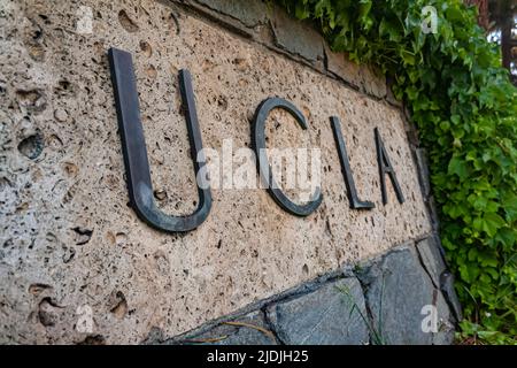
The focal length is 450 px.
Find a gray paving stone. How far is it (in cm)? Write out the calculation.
Position in the image: (323, 316)
Opposite edges: (271, 324), (364, 309)
Apparent span = √((364 − 271)² + (324 − 309)²) = 94 px
Physical span ≈ 19.9 cm
Distance = focal length × physical span / apparent span = 450 × 19.9 / 94 = 95.3 cm
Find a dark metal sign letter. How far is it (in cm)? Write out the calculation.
Position in the image: (140, 150)
Opposite edges: (124, 51), (177, 230)
Apparent span = √((177 − 124)² + (230 − 51)²) = 187 px
Physical span ≈ 30.5 cm
Distance = focal length × physical span / apparent span = 450 × 30.5 / 187 = 73.4 cm
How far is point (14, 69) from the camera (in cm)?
64.1
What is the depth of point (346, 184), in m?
1.190
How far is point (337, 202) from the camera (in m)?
1.132
